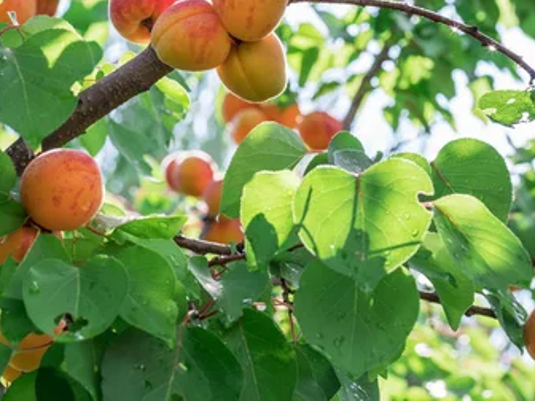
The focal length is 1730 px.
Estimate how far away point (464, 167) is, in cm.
102.6
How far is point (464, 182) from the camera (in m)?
1.025
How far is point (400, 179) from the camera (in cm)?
90.7
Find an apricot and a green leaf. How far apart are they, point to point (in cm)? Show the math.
Apricot: pixel (62, 190), depth ≈ 96.5 cm
Green leaf: pixel (363, 217), depth ≈ 90.3 cm
Gap in the image plane ≈ 16.4 cm
Depth gap = 96.5 - 90.3 = 6.2 cm
Straight-line distance = sqrt(gap in the image plane^2 + depth gap^2) = sqrt(16.4^2 + 6.2^2) = 17.5 cm
